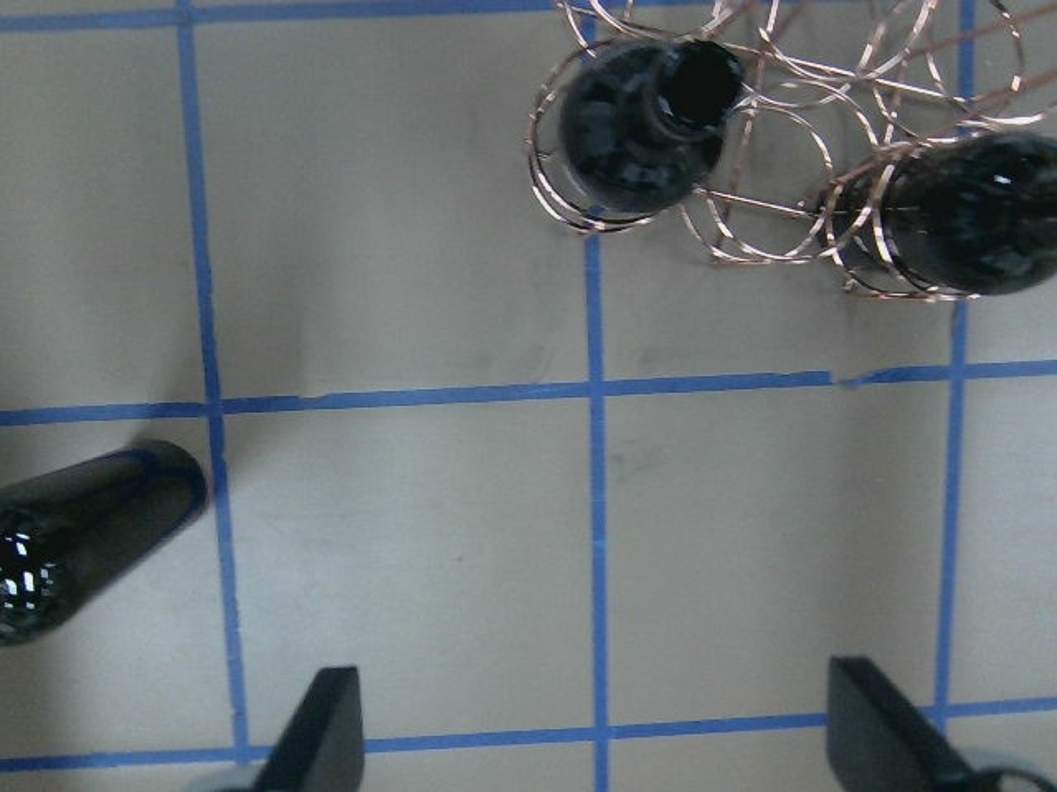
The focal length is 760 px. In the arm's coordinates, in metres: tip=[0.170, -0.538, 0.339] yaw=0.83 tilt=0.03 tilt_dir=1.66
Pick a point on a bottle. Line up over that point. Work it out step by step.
Bottle: pixel (78, 523)
Where the gripper would land: (540, 451)
Offset right in the image: about -0.219 m
Offset up in the image: about -0.009 m
Image right, in the arm's axes = (cos(yaw), sin(yaw)) = (cos(0.83), sin(0.83)) = (0.675, 0.738)
Image up, in the arm's axes = (-sin(yaw), cos(yaw)) = (-0.738, 0.675)
Move = offset right * image right + offset up * image up = -0.219 * (0.675, 0.738) + (-0.009) * (-0.738, 0.675) = (-0.141, -0.168) m
New position = tip + move = (0.170, -0.538) + (-0.141, -0.168) = (0.029, -0.706) m
Length of the move = sqrt((-0.141)^2 + (-0.168)^2) = 0.219 m
Already lined up (within 0.02 m)? 0.219 >= 0.02, so no
